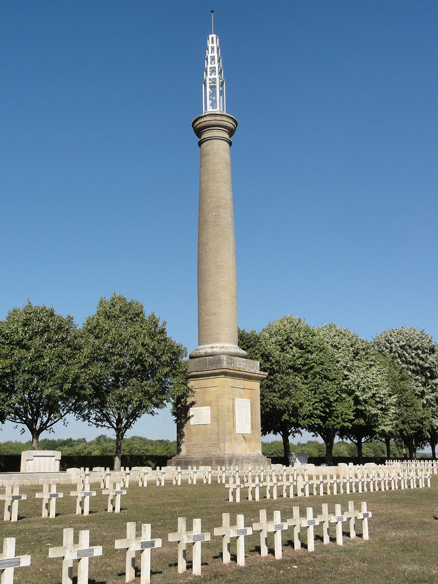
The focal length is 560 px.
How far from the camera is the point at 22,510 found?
15.0 m

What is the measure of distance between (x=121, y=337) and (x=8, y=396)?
24.9 feet

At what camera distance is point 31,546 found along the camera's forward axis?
9.58m

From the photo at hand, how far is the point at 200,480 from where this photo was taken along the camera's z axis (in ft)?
83.6

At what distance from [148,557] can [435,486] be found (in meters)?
22.0

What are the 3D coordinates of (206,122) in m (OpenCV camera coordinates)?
(-0.77, -10.88, 35.72)

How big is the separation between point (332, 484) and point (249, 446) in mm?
9044

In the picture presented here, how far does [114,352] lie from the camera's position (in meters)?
34.3

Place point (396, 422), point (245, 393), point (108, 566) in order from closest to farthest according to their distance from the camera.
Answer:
point (108, 566)
point (245, 393)
point (396, 422)

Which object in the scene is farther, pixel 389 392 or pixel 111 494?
pixel 389 392

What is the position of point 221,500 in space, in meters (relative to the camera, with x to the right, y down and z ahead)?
(0.07, 6.37, 17.08)

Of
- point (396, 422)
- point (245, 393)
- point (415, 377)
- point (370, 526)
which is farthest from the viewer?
point (415, 377)

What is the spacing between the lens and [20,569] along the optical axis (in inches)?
321

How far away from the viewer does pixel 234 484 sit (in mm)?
16797

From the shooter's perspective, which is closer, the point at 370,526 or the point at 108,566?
the point at 108,566

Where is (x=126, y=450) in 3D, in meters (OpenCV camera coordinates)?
(-11.95, 20.46, 72.00)

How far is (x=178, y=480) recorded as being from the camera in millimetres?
23719

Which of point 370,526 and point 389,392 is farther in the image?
point 389,392

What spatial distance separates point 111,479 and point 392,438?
4324 cm

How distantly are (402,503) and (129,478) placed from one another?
11.4m

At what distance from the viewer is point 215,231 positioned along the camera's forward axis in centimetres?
3347

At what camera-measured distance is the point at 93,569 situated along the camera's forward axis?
8.16 m

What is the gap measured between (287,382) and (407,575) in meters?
34.7
